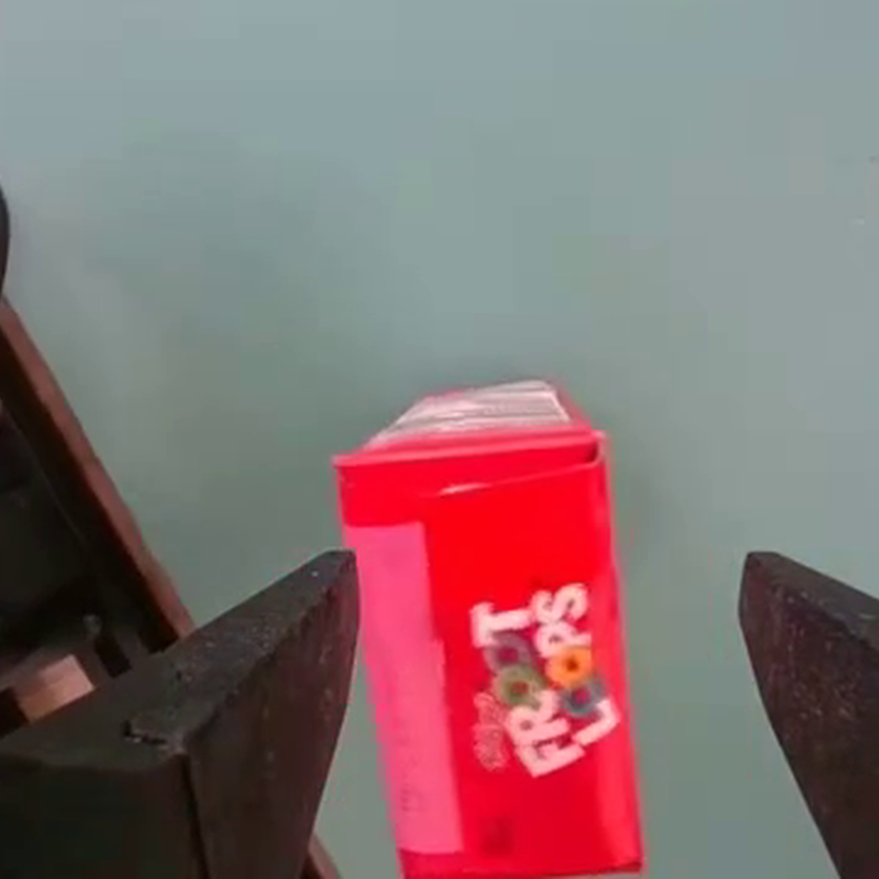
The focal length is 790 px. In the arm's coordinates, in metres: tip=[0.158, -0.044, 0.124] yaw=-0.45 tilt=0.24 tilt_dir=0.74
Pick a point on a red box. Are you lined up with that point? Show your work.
Red box: pixel (477, 487)
Going straight down, the gripper lands at: (543, 566)
Offset right in the image ≈ -0.011 m
Offset up in the image ≈ 0.013 m
Image right, in the arm's axes = (cos(yaw), sin(yaw)) = (cos(-0.45), sin(-0.45)) = (0.900, -0.435)
Image up, in the arm's axes = (-sin(yaw), cos(yaw)) = (0.435, 0.900)
Move = offset right * image right + offset up * image up = -0.011 * (0.900, -0.435) + 0.013 * (0.435, 0.900) = (-0.004, 0.016) m
Target = tip + move = (0.158, -0.044) + (-0.004, 0.016) = (0.154, -0.028) m
Length of the move = sqrt((-0.004)^2 + 0.016^2) = 0.016 m
Lined up (within 0.02 m)? 0.016 < 0.02, so yes
